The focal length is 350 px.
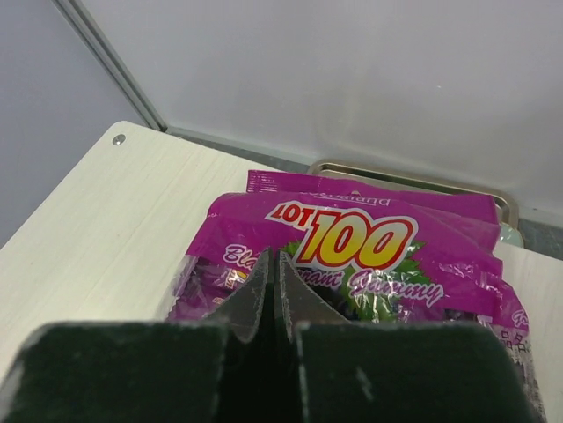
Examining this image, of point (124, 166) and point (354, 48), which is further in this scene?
point (354, 48)

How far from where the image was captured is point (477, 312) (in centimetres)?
11.1

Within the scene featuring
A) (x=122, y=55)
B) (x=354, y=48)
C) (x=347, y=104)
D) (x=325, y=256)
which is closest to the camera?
(x=325, y=256)

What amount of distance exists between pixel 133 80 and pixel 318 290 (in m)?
0.735

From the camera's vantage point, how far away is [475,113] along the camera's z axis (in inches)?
17.89

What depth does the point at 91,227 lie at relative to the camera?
0.808ft

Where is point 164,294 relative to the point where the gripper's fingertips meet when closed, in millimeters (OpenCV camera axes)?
(-68, 29, 59)

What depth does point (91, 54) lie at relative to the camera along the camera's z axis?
2.108ft

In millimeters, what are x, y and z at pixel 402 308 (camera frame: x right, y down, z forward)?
(43, 34, 120)

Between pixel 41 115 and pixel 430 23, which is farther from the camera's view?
pixel 41 115

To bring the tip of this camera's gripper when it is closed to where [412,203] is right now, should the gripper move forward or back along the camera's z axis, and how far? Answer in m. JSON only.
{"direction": "forward", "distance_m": 0.020}

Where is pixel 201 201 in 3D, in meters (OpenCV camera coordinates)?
(-0.054, -0.008, 0.238)

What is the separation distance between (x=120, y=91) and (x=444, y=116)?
0.629 meters

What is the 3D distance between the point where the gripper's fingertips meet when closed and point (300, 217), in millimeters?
22

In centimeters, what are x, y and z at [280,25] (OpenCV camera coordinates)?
(0.0, -25.2, 46.0)

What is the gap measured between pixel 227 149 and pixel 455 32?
49.5 centimetres

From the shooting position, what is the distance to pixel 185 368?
31 millimetres

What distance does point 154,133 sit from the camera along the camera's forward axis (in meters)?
0.284

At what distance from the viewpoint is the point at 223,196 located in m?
0.169

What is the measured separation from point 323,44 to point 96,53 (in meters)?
0.452

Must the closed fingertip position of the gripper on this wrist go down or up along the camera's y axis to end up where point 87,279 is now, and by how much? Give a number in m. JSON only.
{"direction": "down", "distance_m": 0.024}

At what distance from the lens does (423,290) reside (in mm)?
119

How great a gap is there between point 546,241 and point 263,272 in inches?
22.54

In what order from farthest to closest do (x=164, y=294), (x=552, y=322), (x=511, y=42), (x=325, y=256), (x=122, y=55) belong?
(x=122, y=55) > (x=511, y=42) > (x=164, y=294) > (x=552, y=322) > (x=325, y=256)

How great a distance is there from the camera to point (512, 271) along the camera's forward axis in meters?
0.175

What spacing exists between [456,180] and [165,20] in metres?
0.544

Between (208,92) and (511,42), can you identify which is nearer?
(511,42)
